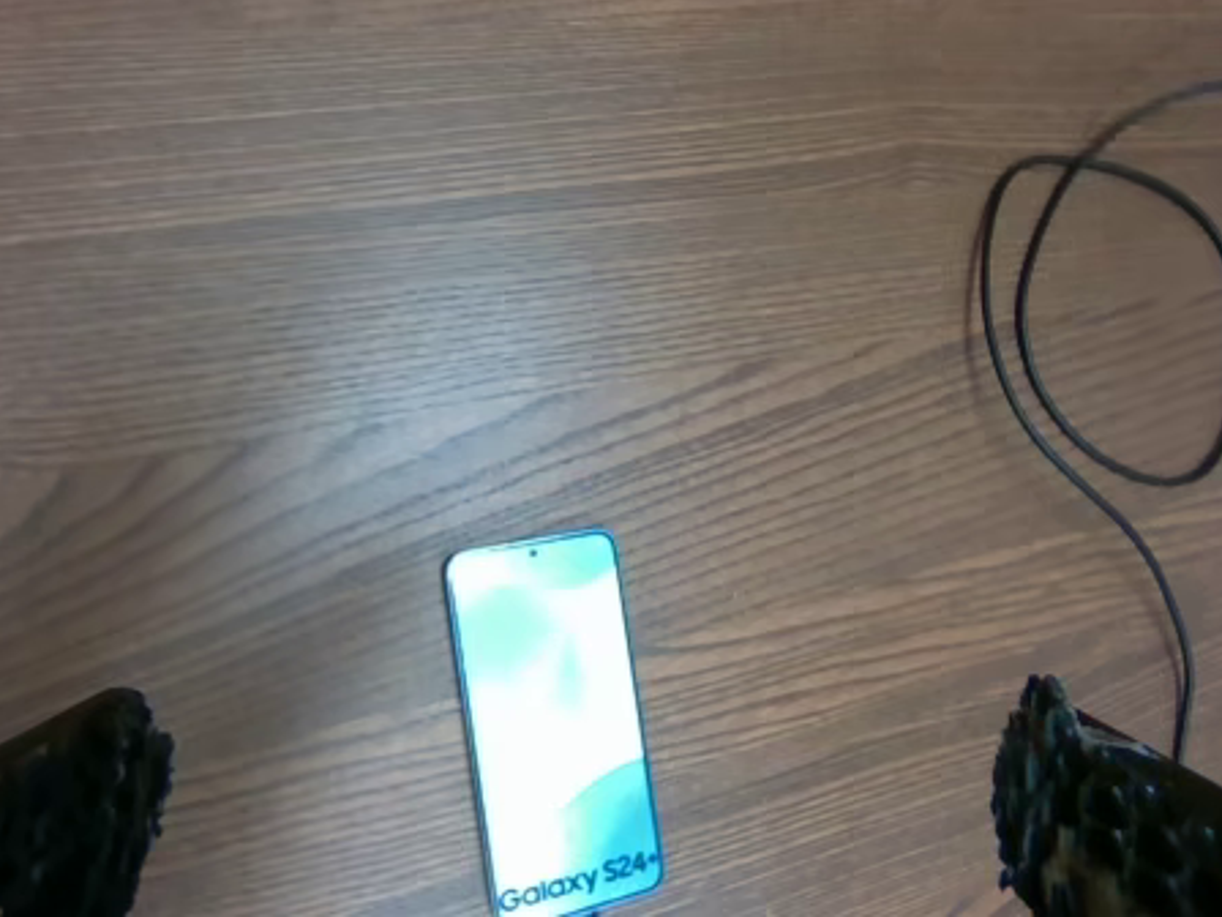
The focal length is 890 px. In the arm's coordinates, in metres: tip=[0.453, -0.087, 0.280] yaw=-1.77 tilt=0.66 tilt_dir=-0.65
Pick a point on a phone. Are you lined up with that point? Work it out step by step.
Phone: pixel (533, 590)
Spot straight below the gripper: (365, 589)
Error right in the picture ~ 0.069 m
Error up in the picture ~ 0.001 m
Picture right, in the arm's axes = (cos(yaw), sin(yaw)) = (cos(-1.77), sin(-1.77)) = (-0.198, -0.980)
Picture up, in the arm's axes = (-sin(yaw), cos(yaw)) = (0.980, -0.198)
Move = error right * picture right + error up * picture up = 0.069 * (-0.198, -0.980) + 0.001 * (0.980, -0.198) = (-0.013, -0.068) m
Goal = tip + move = (0.453, -0.087) + (-0.013, -0.068) = (0.440, -0.155) m
Length of the move = sqrt((-0.013)**2 + (-0.068)**2) = 0.069 m
Lined up (within 0.02 m)? 0.069 >= 0.02, so no
